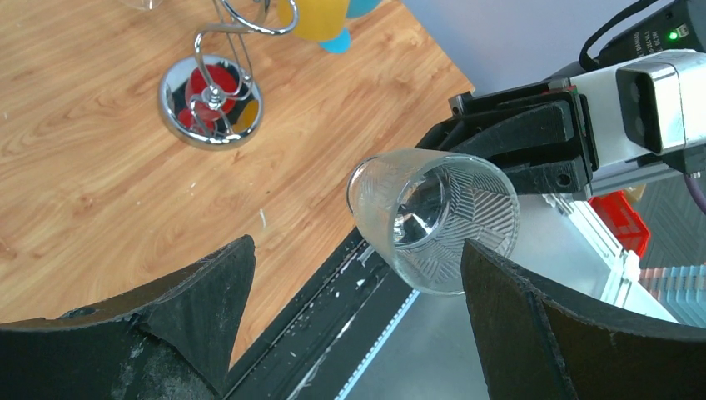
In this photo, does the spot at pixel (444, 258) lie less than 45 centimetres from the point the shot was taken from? yes
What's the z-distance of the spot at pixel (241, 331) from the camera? 48.1 centimetres
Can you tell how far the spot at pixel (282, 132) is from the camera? 57.6 centimetres
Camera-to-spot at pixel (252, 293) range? 49.8 centimetres
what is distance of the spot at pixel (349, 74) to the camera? 66.1 centimetres
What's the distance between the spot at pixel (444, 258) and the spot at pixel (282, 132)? 44.4 centimetres
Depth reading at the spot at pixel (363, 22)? 70.5 centimetres
